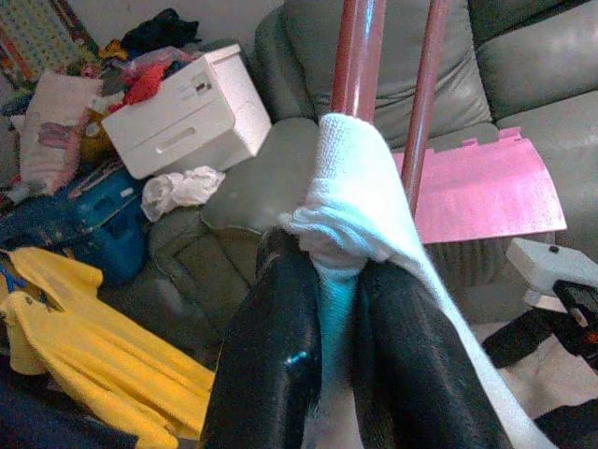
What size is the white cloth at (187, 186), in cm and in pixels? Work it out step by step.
Actual size ≈ 24.5 cm
Endpoints: (142, 203), (223, 174)
Apparent size = sqrt((223 - 142)^2 + (203 - 174)^2) = 86 px
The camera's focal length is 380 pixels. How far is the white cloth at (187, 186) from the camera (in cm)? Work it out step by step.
Depth = focal length * actual size / apparent size = 380 * 24.5 / 86 = 108.3 cm
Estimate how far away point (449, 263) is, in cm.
80.6
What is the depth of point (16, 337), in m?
0.565
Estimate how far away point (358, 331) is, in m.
0.073
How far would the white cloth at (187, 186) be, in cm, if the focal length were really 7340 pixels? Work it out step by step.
Depth = focal length * actual size / apparent size = 7340 * 24.5 / 86 = 2091.0 cm
